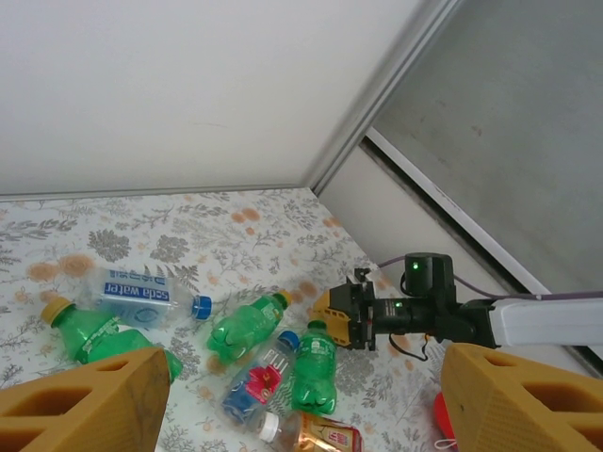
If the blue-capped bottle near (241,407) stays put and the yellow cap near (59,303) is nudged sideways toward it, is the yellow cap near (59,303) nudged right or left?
right
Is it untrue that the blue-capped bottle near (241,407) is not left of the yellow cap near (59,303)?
no
